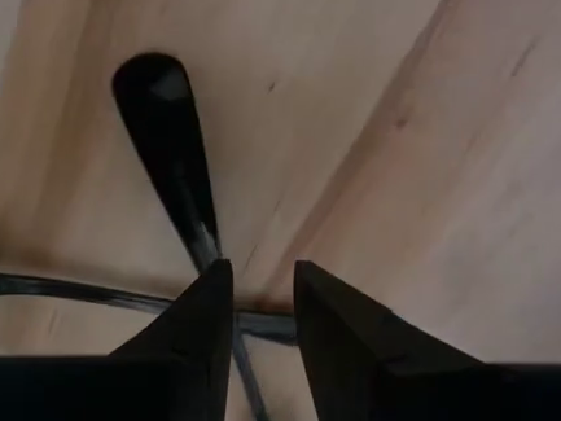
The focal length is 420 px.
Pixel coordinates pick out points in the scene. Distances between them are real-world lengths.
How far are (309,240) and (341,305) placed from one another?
0.053 meters

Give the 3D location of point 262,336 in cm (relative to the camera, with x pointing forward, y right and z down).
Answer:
(14.5, -0.7, 4.3)

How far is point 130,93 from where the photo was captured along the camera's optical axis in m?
0.099

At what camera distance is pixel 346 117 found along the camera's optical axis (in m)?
0.119

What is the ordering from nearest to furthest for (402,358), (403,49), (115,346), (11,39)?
1. (402,358)
2. (11,39)
3. (403,49)
4. (115,346)

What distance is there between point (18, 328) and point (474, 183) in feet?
0.496

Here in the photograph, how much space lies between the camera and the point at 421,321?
0.524 ft

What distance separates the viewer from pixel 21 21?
3.55 inches

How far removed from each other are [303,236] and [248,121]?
0.041 meters

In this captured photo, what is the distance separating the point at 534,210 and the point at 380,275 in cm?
5.5

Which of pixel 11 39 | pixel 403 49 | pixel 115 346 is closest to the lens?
pixel 11 39

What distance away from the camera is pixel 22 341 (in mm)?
127

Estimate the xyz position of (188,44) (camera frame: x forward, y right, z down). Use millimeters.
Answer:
(101, -23, -41)

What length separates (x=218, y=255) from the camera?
0.414 ft

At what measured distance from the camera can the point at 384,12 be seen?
0.109 metres

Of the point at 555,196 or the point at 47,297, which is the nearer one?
the point at 47,297

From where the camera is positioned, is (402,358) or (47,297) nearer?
(402,358)

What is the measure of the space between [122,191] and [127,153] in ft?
0.037

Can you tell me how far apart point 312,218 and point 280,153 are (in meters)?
0.024

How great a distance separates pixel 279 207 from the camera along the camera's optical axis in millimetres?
126

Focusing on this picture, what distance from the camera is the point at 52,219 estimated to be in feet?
0.367

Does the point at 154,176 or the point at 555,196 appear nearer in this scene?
the point at 154,176

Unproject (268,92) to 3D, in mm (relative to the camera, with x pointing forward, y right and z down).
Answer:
(111, -3, -31)
